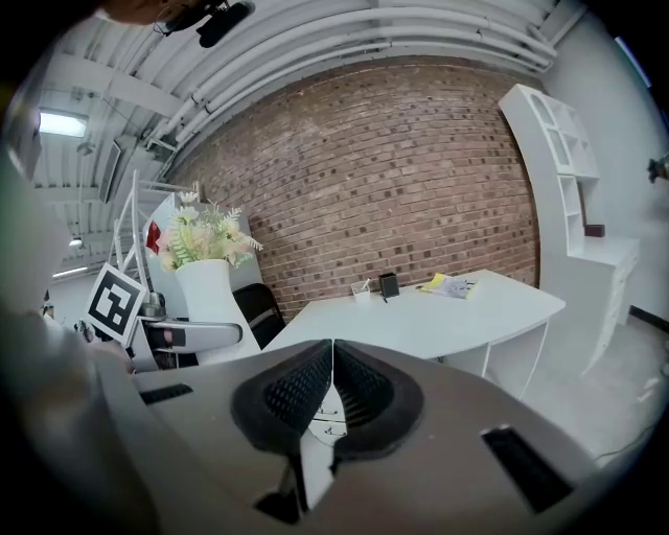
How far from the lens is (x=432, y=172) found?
0.792 meters

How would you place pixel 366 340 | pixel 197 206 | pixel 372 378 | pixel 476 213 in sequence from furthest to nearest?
pixel 476 213 > pixel 197 206 > pixel 366 340 > pixel 372 378

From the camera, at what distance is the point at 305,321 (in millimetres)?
817

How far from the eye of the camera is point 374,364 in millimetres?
72

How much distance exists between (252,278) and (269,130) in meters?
1.131

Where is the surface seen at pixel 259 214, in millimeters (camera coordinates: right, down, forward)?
(-566, -391, 1072)

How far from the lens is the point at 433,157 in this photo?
30.23 inches

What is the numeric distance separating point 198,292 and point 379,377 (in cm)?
21.6

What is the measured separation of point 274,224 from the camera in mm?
1061

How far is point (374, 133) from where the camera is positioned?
31.83 inches

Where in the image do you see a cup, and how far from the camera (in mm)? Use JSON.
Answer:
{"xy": [362, 293], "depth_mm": 862}

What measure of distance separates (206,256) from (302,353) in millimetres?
187

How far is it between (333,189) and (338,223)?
0.216 metres

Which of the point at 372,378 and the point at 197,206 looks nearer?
the point at 372,378

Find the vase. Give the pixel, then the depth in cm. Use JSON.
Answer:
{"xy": [214, 297], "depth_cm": 17.0}

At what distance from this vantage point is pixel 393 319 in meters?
0.619

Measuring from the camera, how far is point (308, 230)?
3.343 ft

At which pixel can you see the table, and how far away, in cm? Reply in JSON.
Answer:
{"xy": [418, 315], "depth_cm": 59.2}

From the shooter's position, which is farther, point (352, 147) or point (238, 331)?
point (352, 147)

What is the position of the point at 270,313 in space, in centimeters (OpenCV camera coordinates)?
(-45.1, 31.9, 100.9)
